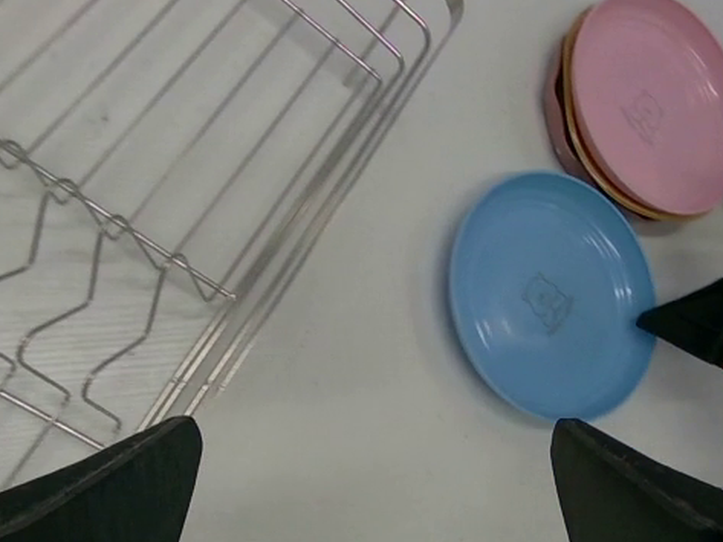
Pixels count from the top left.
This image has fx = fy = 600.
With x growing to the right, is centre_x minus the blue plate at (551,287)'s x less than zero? Yes
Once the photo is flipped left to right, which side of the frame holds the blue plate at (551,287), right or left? Left
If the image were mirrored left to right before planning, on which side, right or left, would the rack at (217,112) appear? Right
